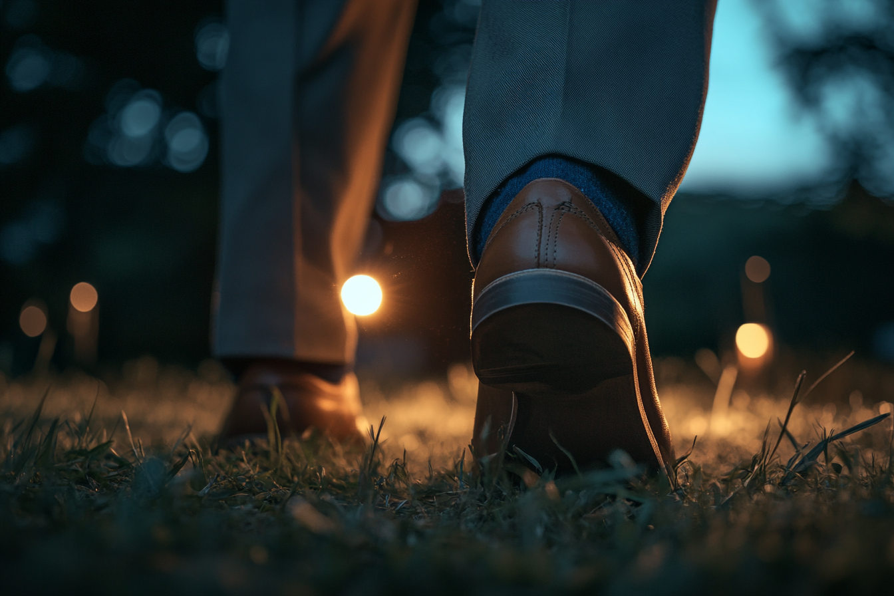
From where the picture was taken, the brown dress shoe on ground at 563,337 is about 322 mm away.
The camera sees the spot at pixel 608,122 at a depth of 370 mm.
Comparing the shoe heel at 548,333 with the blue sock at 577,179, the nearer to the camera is the shoe heel.
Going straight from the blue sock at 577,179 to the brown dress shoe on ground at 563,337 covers 91 mm.
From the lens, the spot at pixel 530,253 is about 337 mm away.
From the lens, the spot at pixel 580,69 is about 375 mm away.
